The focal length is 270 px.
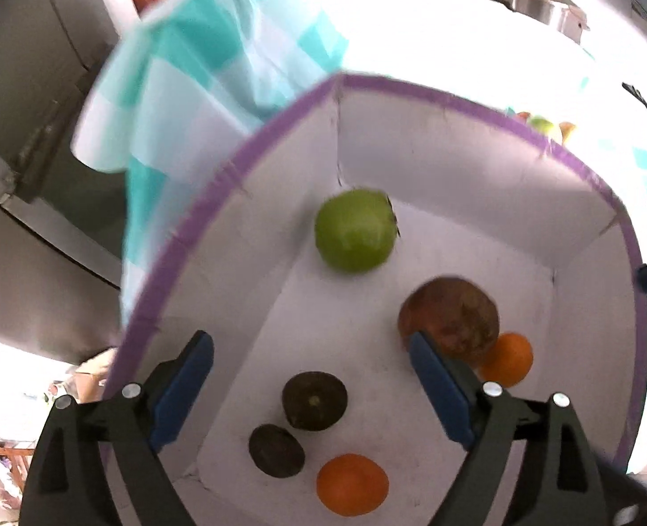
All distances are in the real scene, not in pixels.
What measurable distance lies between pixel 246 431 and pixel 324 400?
0.226 ft

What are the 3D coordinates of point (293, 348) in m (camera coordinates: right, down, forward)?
(-0.021, 0.062, 0.191)

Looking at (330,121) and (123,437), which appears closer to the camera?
(123,437)

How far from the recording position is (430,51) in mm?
279

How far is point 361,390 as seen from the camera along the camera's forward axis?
178 millimetres

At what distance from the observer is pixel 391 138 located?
185 mm

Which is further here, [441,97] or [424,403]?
[424,403]

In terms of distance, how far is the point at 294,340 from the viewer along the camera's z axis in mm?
194

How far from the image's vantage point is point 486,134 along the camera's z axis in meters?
0.15

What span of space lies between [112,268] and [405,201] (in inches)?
18.36

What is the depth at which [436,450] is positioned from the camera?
15.4 centimetres

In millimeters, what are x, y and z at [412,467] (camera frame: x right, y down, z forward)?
(66, 148, 150)

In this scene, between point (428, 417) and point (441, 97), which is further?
point (428, 417)

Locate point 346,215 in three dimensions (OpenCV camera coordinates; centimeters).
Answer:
(1.4, -3.0, 17.1)

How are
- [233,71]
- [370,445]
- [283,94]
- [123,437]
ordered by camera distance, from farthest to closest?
1. [283,94]
2. [370,445]
3. [233,71]
4. [123,437]

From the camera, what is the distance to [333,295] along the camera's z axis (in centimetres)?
20.7

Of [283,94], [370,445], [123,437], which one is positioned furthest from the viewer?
[283,94]

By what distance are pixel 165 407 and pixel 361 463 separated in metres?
0.13

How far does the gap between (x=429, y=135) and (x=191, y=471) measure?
0.998ft

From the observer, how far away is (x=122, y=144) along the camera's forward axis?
14.3 centimetres

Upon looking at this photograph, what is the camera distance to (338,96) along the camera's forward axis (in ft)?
0.52

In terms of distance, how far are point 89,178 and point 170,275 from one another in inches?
13.95

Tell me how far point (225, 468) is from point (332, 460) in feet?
0.27
